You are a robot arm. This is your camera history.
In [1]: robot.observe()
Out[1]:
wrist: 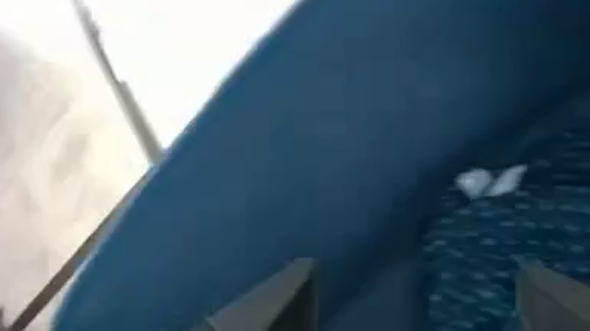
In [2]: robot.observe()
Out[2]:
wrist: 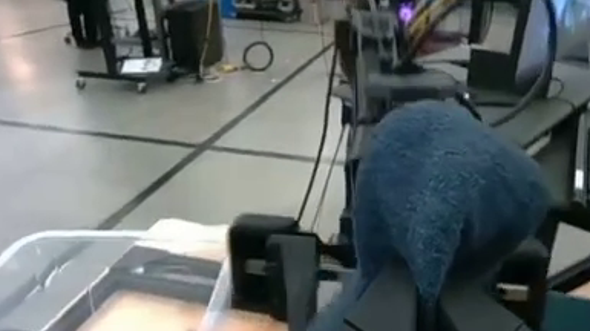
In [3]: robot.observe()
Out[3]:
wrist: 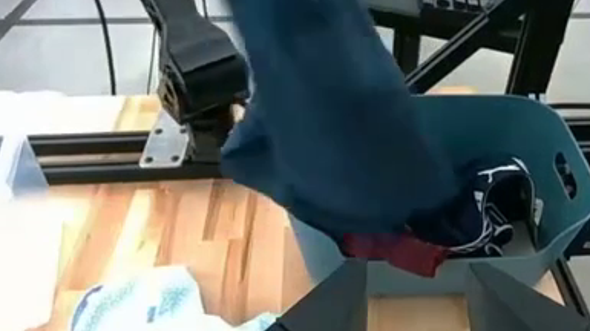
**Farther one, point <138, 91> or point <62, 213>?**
Point <138, 91>

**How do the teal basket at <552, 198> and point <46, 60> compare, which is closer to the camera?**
The teal basket at <552, 198>

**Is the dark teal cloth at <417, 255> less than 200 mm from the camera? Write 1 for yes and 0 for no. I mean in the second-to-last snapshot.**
1

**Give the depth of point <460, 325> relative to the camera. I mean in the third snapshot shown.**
Around 437 mm

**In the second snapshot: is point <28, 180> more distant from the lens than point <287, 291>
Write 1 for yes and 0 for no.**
1

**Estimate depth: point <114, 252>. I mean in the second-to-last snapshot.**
Around 625 mm

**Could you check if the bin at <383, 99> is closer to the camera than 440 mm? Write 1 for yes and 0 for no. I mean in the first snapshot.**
1

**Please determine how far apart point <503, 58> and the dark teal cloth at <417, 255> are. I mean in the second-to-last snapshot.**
Around 1046 mm

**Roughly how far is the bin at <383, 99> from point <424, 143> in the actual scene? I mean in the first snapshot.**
Around 59 mm

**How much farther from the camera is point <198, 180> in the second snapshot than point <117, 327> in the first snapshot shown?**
2556 mm

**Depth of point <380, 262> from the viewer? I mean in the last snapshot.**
Around 423 mm

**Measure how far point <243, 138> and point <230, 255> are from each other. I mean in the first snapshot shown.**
Around 91 mm

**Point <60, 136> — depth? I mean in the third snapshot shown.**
Around 666 mm

